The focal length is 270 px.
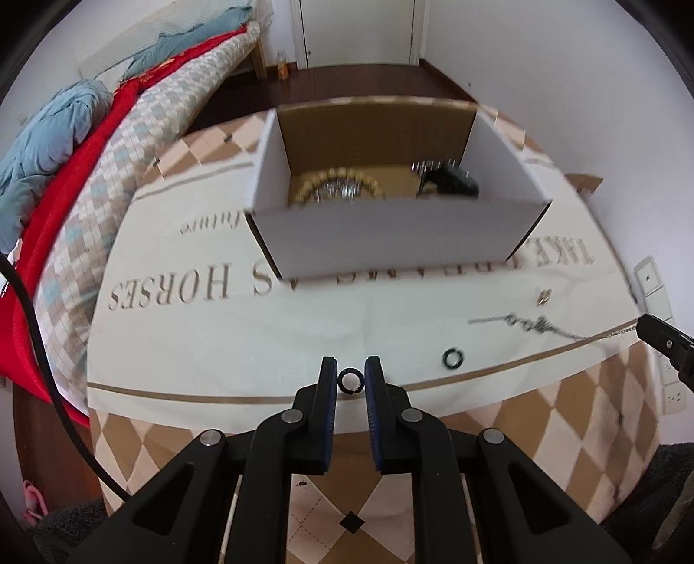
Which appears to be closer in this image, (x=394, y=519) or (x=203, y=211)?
(x=394, y=519)

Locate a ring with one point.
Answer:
[350,381]

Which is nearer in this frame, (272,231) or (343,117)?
(272,231)

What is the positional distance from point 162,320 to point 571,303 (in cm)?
33.8

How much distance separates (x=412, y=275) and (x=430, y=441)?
13.1 centimetres

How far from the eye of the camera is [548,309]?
168 millimetres

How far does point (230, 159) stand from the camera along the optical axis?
251 mm

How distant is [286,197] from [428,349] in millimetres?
160

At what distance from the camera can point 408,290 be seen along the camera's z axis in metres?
0.178

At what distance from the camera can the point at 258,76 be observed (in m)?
1.369

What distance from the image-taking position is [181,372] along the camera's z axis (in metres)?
0.155

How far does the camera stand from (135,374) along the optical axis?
15.3cm

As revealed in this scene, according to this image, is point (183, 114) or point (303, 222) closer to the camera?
point (303, 222)

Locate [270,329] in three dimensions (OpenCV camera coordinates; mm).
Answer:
(-51, 23, 168)

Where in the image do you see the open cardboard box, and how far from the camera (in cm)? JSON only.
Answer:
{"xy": [390, 242], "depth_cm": 15.4}

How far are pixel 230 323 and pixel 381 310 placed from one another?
0.339 ft

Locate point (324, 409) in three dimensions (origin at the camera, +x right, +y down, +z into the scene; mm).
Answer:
(-9, 40, 86)

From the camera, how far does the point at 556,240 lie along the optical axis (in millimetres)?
196

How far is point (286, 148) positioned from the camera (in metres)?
0.204
